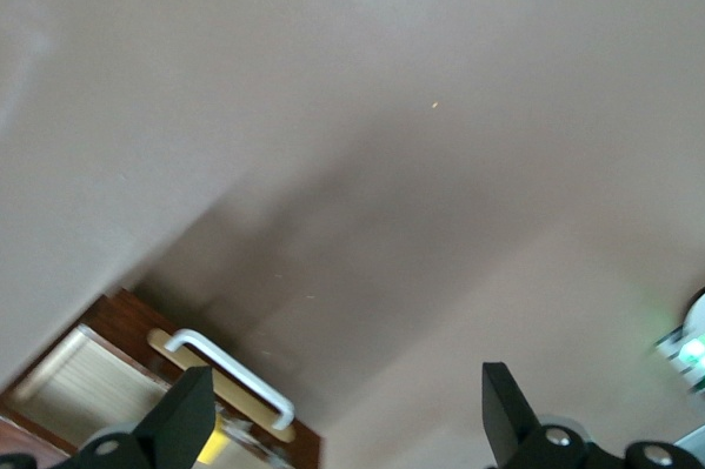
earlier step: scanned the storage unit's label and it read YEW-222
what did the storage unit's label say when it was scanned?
YEW-222
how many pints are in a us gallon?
8 pints
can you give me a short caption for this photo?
open gripper near a wooden piece with a handle
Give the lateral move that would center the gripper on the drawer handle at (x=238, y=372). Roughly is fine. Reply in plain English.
Looks like 0.15 m left.
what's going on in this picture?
a tilted view from a gripper shows a plain greyish surface, part of a brown wooden piece with a pale curved handle, and a glowing green light off to one side.
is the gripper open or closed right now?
open
